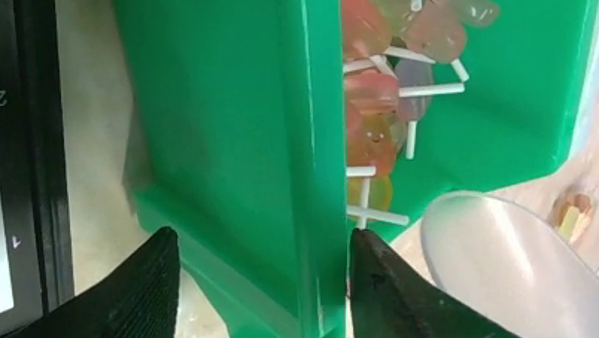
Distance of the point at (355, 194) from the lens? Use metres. 0.213 m
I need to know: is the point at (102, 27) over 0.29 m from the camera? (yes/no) No
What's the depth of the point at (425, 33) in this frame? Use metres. 0.196 m
